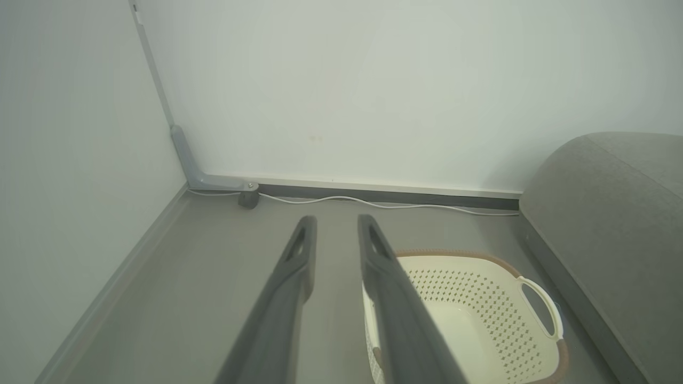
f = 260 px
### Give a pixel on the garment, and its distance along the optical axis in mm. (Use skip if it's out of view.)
skip

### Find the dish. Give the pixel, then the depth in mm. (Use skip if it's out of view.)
skip

